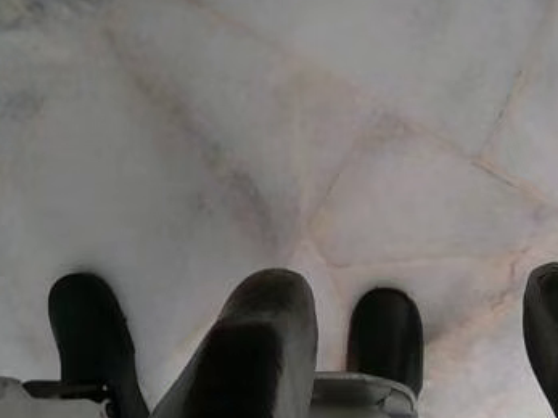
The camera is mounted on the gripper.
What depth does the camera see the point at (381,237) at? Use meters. The depth is 0.633 meters.
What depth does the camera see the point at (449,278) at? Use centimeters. I'd say 61.4 centimeters.
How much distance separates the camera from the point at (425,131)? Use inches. The depth is 24.9 inches.
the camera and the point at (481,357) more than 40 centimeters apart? yes
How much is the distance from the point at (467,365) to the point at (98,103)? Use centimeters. approx 45.9 centimeters
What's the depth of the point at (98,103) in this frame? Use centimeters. The point at (98,103) sits about 70.6 centimeters away.
